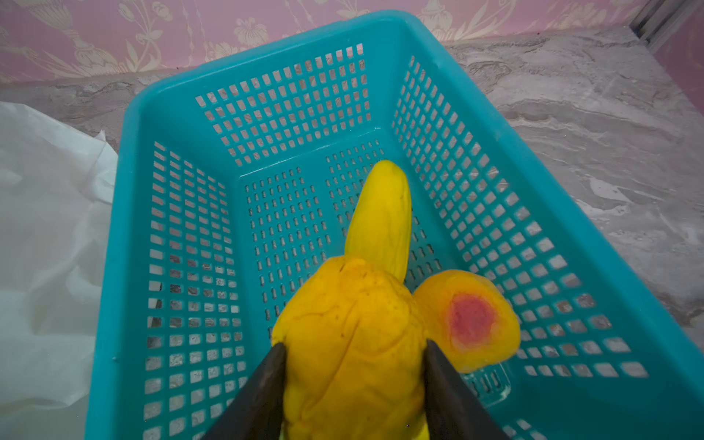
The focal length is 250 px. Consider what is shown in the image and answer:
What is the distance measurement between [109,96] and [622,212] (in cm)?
71.2

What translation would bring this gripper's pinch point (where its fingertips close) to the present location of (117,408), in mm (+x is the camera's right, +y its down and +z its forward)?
(-116, 37, 26)

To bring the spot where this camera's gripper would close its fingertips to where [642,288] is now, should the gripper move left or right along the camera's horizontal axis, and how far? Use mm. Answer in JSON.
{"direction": "right", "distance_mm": 144}

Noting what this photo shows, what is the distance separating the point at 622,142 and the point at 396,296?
0.366 m

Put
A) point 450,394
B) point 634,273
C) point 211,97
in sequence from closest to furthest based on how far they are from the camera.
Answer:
point 450,394, point 634,273, point 211,97

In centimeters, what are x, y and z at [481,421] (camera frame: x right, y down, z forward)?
(3.2, 4.7, 6.1)

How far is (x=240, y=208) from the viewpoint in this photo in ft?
0.933

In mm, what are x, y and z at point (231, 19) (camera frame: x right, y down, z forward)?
(-190, -290, 389)

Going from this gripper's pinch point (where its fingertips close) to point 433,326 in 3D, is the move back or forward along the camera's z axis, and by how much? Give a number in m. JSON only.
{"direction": "forward", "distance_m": 0.076}

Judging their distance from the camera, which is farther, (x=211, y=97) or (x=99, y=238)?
(x=211, y=97)

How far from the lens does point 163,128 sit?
0.229m

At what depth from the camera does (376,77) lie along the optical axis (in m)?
0.282

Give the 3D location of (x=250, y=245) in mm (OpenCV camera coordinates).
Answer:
(-107, 29, 262)

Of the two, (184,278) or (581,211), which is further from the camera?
(184,278)

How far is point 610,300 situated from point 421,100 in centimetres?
20.5

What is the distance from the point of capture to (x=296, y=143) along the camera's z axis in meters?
0.307

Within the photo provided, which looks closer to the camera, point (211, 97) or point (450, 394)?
point (450, 394)

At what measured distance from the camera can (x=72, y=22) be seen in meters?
0.391

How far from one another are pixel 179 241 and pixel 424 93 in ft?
0.807

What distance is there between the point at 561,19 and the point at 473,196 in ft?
1.301

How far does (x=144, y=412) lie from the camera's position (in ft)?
0.423

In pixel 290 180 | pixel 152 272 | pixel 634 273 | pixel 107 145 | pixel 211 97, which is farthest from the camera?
pixel 290 180

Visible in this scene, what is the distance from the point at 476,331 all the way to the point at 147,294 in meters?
0.212

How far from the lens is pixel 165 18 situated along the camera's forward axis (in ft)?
1.272

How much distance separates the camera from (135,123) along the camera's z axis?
0.207 meters

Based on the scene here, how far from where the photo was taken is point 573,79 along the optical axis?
0.335 metres

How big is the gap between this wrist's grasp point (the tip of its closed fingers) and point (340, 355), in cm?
1.9
